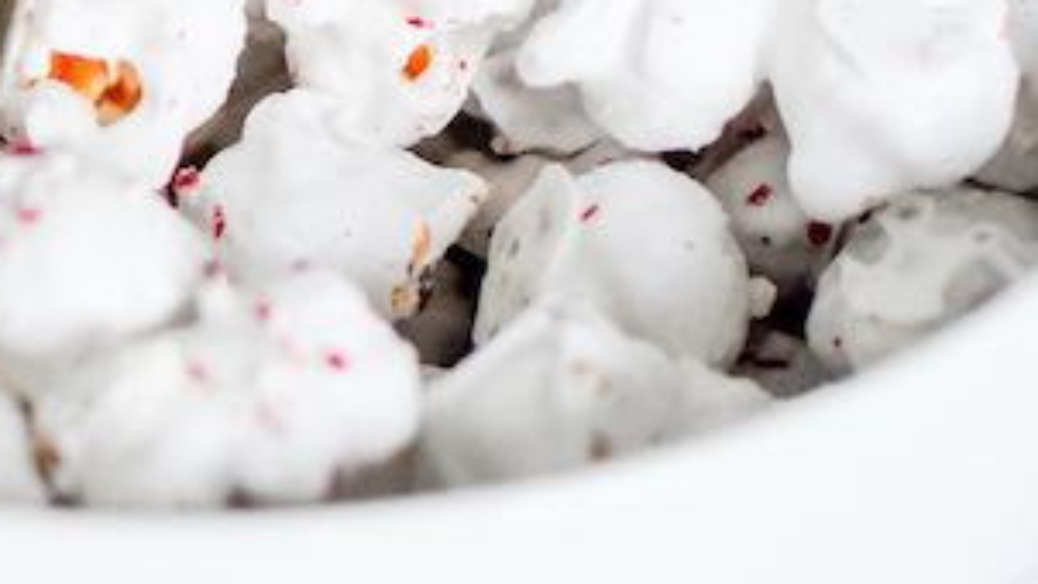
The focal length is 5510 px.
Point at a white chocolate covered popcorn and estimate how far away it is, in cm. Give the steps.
Location: (235, 400)
Edge pixels: (39, 441), (414, 362)
Size in pixels = √((414 - 39)² + (441 - 362)²) = 383 px
Real size ≈ 2.7 cm
Depth = focal length × real size / size in pixels = 5510 × 2.7 / 383 = 38.8 cm
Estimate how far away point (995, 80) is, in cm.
40.9
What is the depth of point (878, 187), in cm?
41.1
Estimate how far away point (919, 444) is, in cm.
38.3
